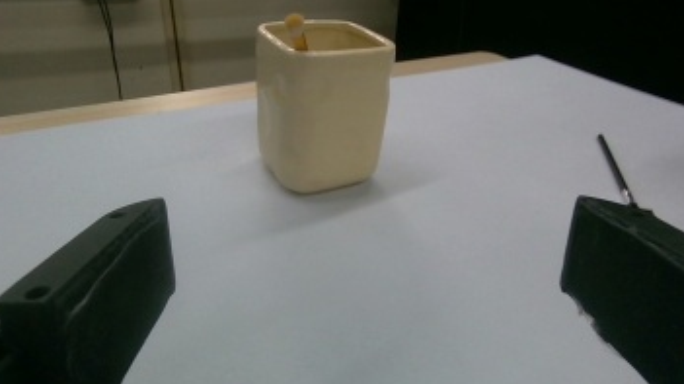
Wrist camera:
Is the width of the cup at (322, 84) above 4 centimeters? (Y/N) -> Y
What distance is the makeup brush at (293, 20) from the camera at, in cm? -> 24 centimeters
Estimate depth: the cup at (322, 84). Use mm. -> 270 millimeters
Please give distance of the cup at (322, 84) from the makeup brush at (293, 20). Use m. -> 0.04 meters
